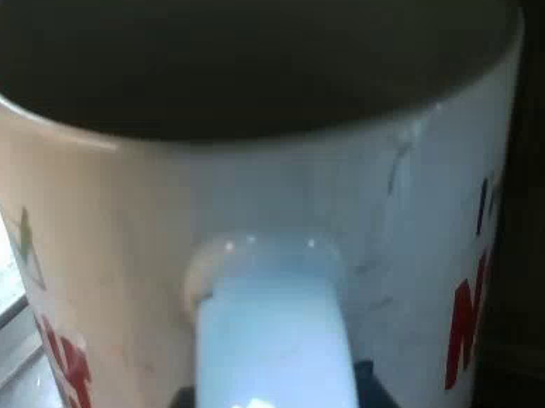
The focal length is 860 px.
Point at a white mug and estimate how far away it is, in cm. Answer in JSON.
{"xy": [240, 120], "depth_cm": 17.5}
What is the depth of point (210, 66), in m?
0.169
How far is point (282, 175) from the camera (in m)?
0.099
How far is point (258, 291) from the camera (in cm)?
9.6
